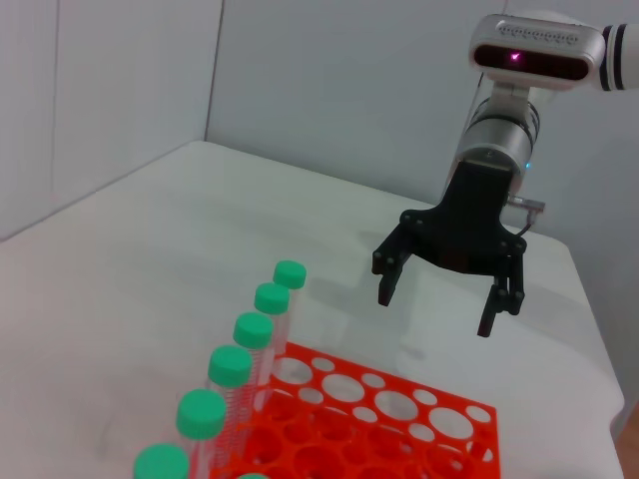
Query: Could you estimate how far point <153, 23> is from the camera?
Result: 69.0 centimeters
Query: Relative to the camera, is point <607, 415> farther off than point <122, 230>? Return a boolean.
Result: false
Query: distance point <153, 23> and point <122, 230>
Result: 24.2 centimeters
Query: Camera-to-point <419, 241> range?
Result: 45.9 centimeters
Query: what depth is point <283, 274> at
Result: 38.8 centimeters
